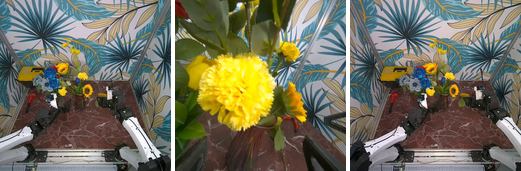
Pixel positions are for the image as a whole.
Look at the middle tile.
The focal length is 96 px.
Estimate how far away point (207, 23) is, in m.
0.10
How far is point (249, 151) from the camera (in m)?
0.26
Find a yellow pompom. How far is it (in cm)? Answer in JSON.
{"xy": [237, 91], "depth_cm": 7.8}
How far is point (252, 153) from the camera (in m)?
0.26
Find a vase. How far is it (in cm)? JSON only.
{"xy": [246, 148], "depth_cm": 25.3}
